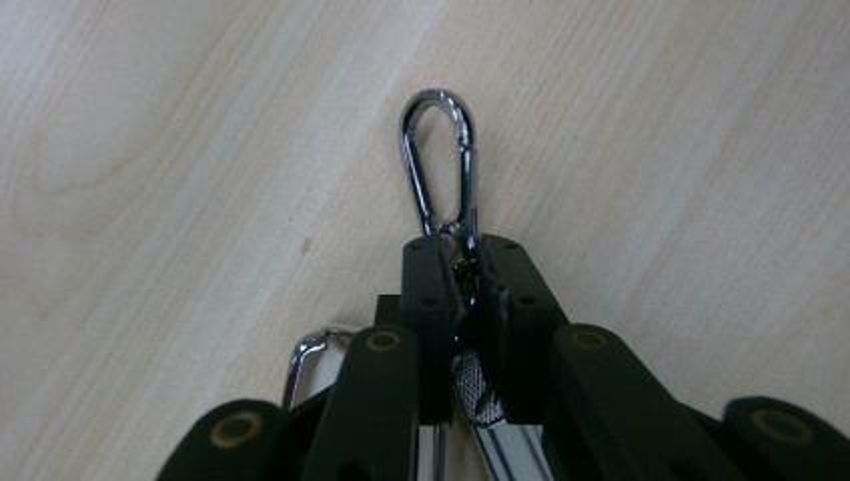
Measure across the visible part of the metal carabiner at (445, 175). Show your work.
True size ≈ 1.6 cm
Edges: (409, 177), (473, 174)
Apparent size = √((473 − 409)² + (177 − 174)²) = 64 px
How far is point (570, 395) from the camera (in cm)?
6.3
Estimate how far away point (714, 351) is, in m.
0.110
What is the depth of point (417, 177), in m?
0.111
